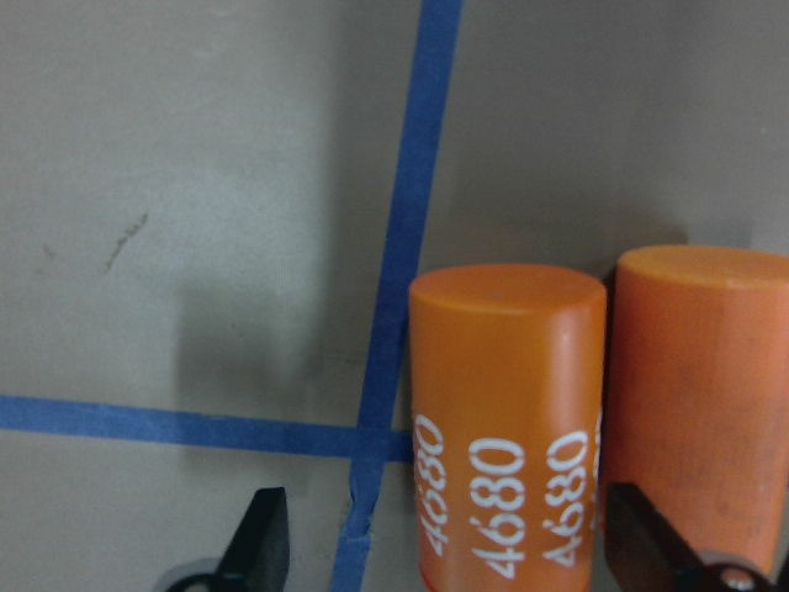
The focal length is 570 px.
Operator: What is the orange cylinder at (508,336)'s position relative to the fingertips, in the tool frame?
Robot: Right by 0.011 m / up by 0.054 m / back by 0.035 m.
